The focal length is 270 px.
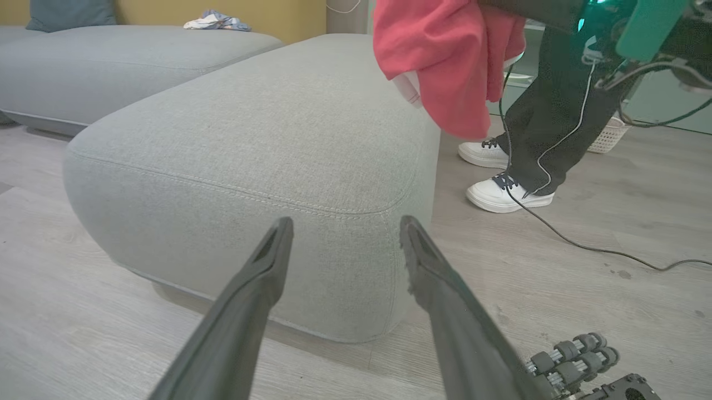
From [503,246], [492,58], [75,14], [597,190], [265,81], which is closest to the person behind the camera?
[492,58]

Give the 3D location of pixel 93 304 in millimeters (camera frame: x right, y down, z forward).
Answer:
(-538, 236, 537)

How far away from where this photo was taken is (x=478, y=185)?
0.837m

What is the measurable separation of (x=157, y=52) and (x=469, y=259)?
106.0cm

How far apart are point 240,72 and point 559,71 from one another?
0.705m

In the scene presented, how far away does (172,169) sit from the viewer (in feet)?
1.085

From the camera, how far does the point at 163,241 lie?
369 mm

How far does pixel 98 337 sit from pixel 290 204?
20.63 inches

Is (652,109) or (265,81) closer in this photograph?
(265,81)

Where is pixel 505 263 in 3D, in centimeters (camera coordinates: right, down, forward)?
(37.6, 18.0, 66.7)

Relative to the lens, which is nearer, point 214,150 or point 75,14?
point 214,150

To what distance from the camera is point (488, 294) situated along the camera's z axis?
0.597m

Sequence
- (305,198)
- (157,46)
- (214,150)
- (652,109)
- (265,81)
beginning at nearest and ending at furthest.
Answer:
1. (305,198)
2. (214,150)
3. (265,81)
4. (157,46)
5. (652,109)

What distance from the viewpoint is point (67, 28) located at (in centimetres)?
117.0

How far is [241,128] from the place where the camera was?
1.212 feet

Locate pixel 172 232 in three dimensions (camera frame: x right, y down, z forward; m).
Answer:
(-0.237, 0.054, 0.352)

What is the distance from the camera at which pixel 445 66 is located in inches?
7.91

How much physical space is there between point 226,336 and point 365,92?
0.478 meters

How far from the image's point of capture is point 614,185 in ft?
3.125

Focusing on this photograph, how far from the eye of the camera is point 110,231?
40.1cm

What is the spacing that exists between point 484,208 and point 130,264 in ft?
2.820

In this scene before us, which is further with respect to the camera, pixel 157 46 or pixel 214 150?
pixel 157 46

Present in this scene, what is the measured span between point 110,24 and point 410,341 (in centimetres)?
175.6
